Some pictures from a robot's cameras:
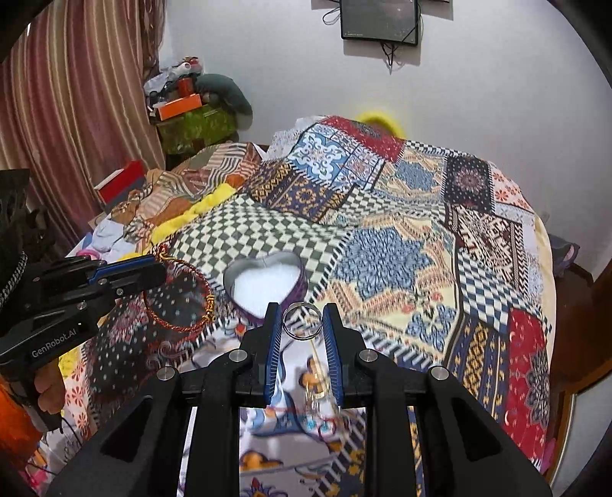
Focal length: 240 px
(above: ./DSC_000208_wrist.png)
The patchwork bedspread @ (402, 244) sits 12.5 in from the camera.
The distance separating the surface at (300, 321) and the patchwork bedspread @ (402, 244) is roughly 7.1 in.
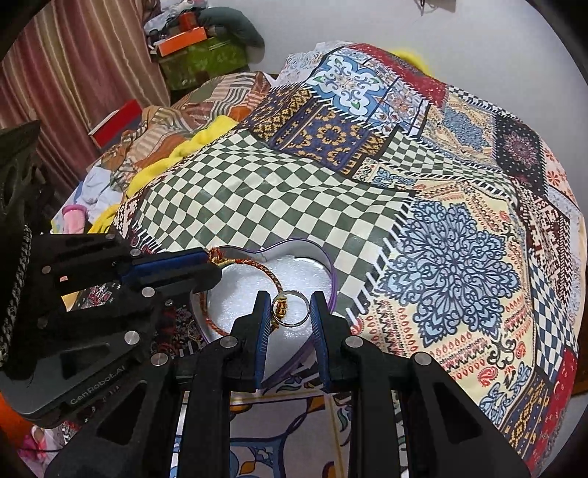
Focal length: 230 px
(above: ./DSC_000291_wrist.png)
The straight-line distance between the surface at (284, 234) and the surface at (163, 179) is 6.9 in.
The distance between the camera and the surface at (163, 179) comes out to 9.6 in.
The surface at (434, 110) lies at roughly 12.9 in from the camera.
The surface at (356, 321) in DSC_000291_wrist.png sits 5.8 in from the camera.
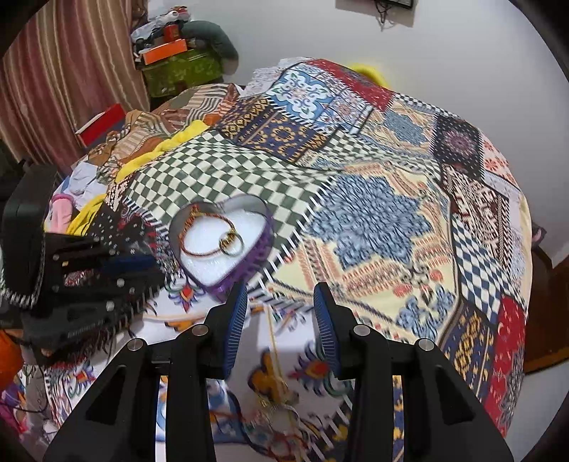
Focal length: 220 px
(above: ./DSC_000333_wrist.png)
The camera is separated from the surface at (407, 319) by 5.4 in.
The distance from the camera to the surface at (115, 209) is 11.1 in.
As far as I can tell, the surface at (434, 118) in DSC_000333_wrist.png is 17.1 in from the camera.
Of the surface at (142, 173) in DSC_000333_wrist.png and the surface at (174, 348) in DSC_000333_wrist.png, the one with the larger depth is the surface at (142, 173) in DSC_000333_wrist.png.
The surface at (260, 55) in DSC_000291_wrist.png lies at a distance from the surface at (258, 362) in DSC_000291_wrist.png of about 67.1 in.
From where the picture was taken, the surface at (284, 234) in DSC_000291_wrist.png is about 7.5 in away.
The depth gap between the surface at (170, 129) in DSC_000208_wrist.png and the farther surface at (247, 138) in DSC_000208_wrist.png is 14.5 in.
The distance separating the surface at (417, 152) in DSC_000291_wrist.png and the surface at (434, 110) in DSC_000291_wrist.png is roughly 6.9 in.
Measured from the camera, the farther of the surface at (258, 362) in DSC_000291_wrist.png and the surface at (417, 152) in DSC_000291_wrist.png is the surface at (417, 152) in DSC_000291_wrist.png.
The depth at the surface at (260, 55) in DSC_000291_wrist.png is 45.0 in.
